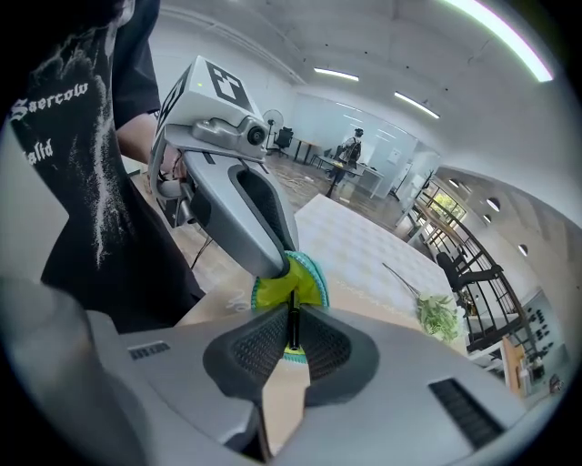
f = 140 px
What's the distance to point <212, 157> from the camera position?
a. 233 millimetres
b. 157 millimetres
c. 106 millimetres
c

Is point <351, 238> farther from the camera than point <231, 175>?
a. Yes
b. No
a

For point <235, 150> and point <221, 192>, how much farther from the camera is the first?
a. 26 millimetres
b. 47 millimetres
a

